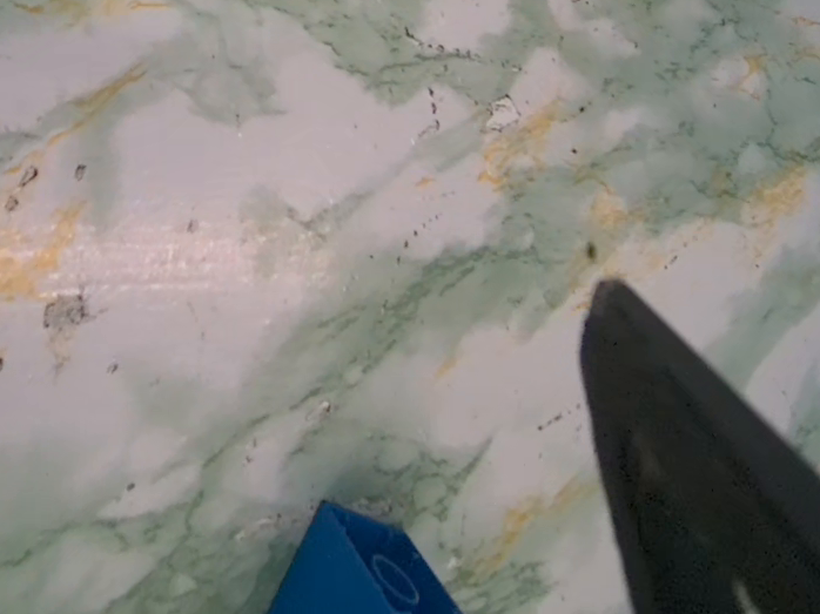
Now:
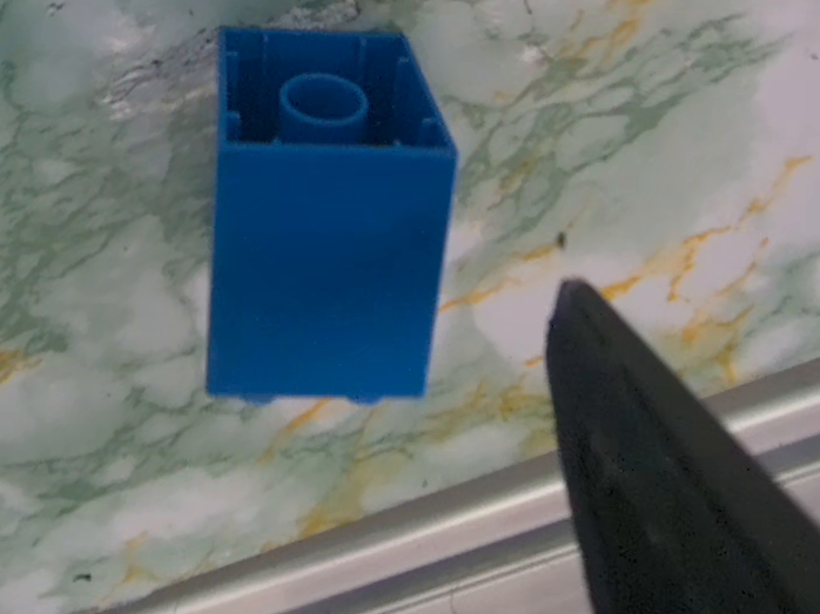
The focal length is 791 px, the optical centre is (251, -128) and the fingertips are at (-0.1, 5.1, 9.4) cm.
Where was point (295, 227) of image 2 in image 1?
out of view
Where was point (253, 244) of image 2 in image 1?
out of view
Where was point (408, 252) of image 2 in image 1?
out of view
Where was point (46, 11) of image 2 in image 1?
[241, 460]
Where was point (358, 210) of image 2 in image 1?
out of view
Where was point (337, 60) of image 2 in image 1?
[387, 547]
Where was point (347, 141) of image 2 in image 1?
[410, 612]
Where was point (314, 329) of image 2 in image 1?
out of view
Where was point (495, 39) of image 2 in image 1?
[441, 547]
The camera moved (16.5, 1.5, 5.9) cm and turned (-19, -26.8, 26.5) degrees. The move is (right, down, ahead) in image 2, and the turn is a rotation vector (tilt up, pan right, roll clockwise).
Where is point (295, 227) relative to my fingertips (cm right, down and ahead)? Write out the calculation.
In image 1: out of view, so can't triangulate
Depth by eye ≈ 10.4 cm
Right of the camera ≈ 0.6 cm
Down from the camera ≈ 4.4 cm
Offset = (right, down, depth) − fingertips = (0.6, 4.4, 10.4) − (-0.1, 5.1, 9.4) = (0.7, -0.7, 1.0) cm
If I closed now, would that point be between the fingertips? maybe
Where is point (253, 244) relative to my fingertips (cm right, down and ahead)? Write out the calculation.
In image 1: out of view, so can't triangulate
Depth by eye ≈ 10.5 cm
Right of the camera ≈ 0.0 cm
Down from the camera ≈ 4.6 cm
Offset = (right, down, depth) − fingertips = (0.0, 4.6, 10.5) − (-0.1, 5.1, 9.4) = (0.1, -0.5, 1.1) cm
If I closed now, would that point be between the fingertips? maybe
